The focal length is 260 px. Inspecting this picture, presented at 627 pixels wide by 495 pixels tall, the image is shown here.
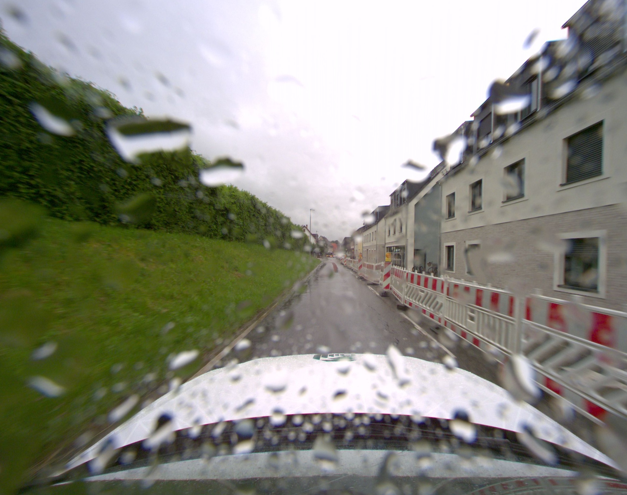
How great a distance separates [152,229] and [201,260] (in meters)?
2.67

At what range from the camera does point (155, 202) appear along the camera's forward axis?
370 inches

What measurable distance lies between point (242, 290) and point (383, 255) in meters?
30.9

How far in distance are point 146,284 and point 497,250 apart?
37.6 ft

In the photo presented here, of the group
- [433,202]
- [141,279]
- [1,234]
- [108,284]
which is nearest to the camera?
[1,234]

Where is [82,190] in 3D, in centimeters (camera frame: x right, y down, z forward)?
(-550, -133, 665)

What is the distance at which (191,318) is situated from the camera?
15.2 feet

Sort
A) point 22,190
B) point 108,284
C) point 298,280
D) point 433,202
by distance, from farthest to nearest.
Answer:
point 433,202
point 298,280
point 22,190
point 108,284

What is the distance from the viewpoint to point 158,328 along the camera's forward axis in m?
4.06

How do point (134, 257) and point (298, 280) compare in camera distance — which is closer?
point (134, 257)

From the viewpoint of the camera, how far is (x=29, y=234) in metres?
4.34

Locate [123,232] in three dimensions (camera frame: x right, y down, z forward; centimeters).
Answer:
(-476, -36, 688)

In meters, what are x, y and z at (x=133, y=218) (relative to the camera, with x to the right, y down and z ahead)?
(-5.50, -0.88, 8.38)

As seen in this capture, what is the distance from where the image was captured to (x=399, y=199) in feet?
85.9

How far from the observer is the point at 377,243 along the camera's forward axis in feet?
120

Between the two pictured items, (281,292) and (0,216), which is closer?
(0,216)

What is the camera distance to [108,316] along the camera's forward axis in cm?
386

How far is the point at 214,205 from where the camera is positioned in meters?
13.7

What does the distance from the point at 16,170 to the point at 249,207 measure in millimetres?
13385

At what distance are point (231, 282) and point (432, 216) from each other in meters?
19.6

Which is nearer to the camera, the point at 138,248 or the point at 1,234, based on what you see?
the point at 1,234

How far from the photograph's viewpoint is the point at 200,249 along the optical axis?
8.96 metres

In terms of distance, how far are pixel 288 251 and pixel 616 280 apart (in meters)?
27.2
